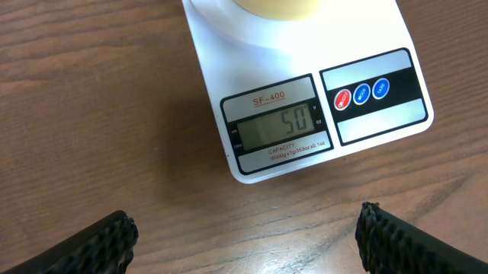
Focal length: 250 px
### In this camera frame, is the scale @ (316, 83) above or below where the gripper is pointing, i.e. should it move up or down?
Up.

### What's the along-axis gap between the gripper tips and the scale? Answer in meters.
0.103m.

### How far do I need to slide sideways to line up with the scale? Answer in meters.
Right: 0.050m.

